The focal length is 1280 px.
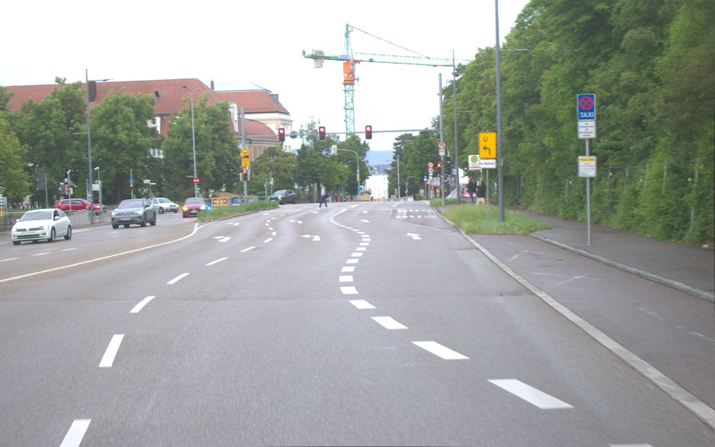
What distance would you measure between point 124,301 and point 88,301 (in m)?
0.68

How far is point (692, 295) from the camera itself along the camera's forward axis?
18.0m

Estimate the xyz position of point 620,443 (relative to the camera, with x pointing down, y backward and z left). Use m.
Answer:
(1.39, -7.96, -1.65)

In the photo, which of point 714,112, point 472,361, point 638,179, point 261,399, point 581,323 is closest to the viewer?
point 261,399

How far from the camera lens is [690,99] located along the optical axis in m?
26.9

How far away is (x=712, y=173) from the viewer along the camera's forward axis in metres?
30.8

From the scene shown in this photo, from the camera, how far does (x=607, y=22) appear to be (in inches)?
1799

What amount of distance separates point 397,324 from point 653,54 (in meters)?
30.7

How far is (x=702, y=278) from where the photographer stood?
1958cm

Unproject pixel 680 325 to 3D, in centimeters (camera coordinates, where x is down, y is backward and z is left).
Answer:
(117, -1408, -359)

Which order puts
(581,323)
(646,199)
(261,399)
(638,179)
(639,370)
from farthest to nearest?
1. (638,179)
2. (646,199)
3. (581,323)
4. (639,370)
5. (261,399)

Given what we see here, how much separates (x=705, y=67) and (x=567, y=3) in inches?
944

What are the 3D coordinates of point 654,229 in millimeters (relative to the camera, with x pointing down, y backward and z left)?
(288, -36612, -8595)

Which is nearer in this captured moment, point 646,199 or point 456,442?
point 456,442

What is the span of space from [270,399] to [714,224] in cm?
2155

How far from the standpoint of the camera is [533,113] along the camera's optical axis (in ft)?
242

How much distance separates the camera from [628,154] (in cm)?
4187

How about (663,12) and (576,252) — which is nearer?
(576,252)

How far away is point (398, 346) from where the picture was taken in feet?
42.3

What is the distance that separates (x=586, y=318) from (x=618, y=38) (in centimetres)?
3184

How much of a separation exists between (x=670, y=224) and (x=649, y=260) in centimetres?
872

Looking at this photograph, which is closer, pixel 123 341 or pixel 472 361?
pixel 472 361

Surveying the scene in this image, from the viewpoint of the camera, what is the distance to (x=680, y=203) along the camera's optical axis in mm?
32385
